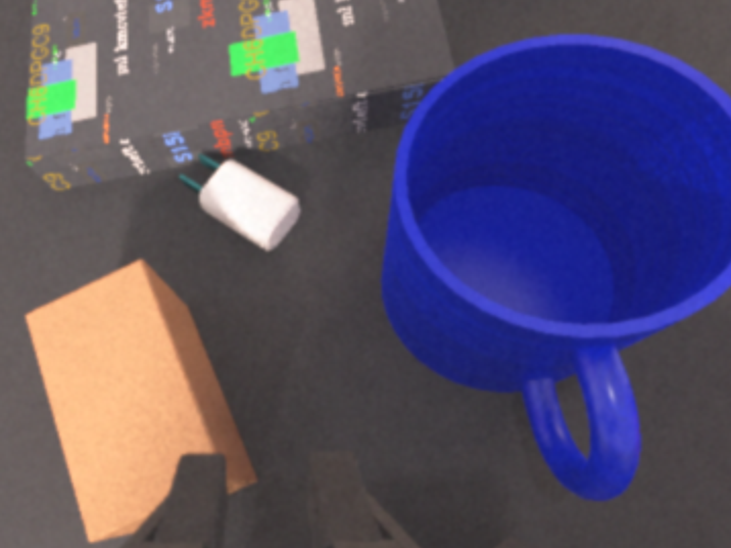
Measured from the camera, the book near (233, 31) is 9.3 inches away.
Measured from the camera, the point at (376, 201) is 9.1 inches away.
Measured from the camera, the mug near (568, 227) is 8.8 inches away.
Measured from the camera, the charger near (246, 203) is 8.4 inches away.
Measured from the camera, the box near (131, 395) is 5.8 inches away.
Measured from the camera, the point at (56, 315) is 6.1 inches away.
